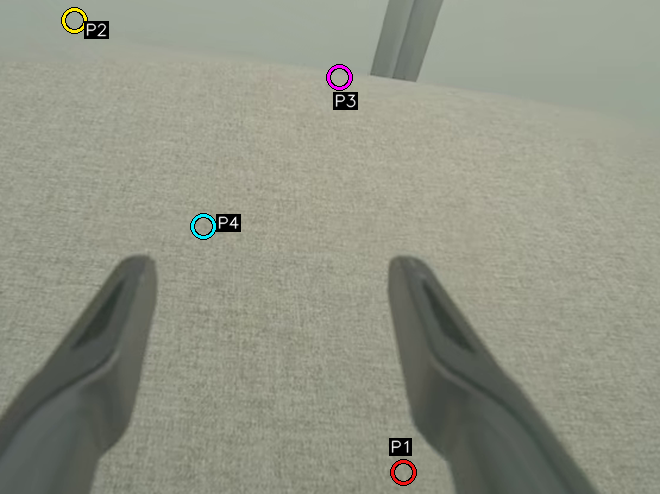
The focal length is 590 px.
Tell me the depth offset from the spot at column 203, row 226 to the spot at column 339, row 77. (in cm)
~18.6 centimetres
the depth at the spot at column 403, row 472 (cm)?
~19.2 centimetres
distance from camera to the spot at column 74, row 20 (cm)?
~68.9 centimetres
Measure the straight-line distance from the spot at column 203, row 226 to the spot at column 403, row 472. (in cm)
~13.2 centimetres
